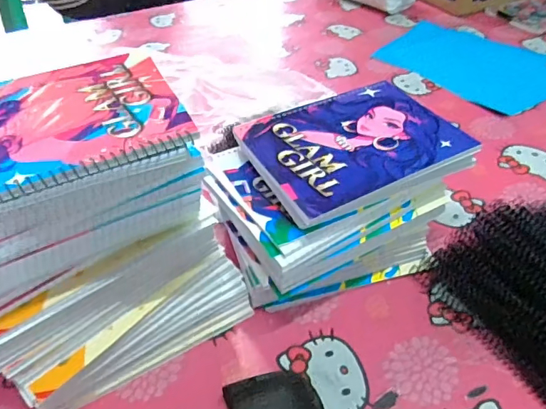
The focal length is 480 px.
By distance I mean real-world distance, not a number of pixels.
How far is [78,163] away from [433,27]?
89.5cm

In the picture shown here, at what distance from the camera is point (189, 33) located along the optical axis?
101.6 centimetres

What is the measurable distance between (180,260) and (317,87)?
33.0 cm

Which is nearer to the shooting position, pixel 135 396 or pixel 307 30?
pixel 135 396

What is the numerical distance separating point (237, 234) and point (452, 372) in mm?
243

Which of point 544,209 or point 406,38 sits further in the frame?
point 406,38

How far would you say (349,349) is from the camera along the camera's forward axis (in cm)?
46.9

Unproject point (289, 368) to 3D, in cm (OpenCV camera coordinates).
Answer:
(1.6, 15.2, 46.1)

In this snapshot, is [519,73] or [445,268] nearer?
[445,268]

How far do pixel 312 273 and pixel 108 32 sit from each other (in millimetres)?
848

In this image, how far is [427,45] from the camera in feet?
3.034

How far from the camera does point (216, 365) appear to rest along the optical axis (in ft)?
1.531

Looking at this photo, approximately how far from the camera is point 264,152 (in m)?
0.452

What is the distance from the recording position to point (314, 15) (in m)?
1.068

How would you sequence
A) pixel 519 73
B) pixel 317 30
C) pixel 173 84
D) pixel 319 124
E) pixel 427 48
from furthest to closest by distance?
pixel 317 30
pixel 427 48
pixel 519 73
pixel 173 84
pixel 319 124

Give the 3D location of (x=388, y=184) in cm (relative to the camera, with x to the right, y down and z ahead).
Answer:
(10.3, -1.9, 41.7)

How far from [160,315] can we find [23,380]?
116 millimetres

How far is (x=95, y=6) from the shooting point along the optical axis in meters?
1.646

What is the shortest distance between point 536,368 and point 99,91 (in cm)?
44.1

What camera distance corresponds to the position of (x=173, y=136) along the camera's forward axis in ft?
1.054

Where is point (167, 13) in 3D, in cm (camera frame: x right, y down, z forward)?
(-25.1, -45.9, 111.8)

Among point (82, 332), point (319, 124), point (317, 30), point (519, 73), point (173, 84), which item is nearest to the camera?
point (82, 332)

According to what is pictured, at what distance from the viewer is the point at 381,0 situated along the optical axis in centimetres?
102.2
